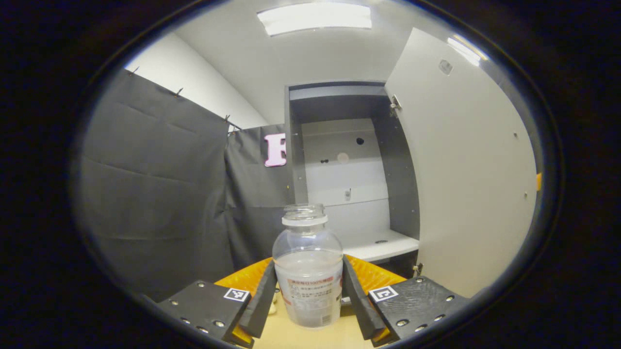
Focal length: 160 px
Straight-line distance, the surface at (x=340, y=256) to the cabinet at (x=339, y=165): 66.5 centimeters.
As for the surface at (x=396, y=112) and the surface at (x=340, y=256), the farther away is the surface at (x=396, y=112).
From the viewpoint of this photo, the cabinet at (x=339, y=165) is 74.6 centimeters away.
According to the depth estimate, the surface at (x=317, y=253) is 9.9 centimeters from the camera.
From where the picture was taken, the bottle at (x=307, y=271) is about 9.2 centimeters away.
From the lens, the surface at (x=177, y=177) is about 75.8 centimeters away.
